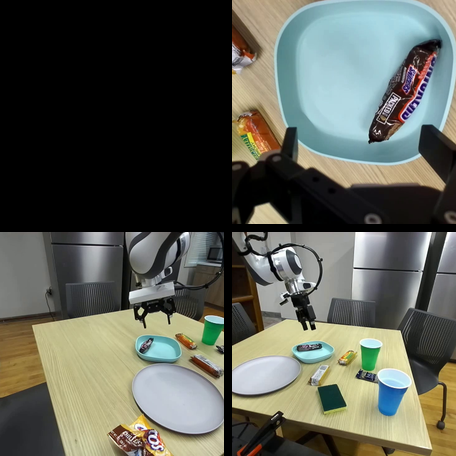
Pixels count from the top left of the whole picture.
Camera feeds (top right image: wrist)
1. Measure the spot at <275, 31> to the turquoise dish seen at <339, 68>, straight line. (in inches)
Best guess: 3.5 in.
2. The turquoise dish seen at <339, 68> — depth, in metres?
It's about 0.270 m away.
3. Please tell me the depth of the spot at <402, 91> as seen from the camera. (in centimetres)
It's about 24.3 cm away.
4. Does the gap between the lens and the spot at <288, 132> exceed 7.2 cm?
Yes
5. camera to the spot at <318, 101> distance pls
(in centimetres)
Estimated at 29.4 cm.
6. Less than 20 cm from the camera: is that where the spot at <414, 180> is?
No
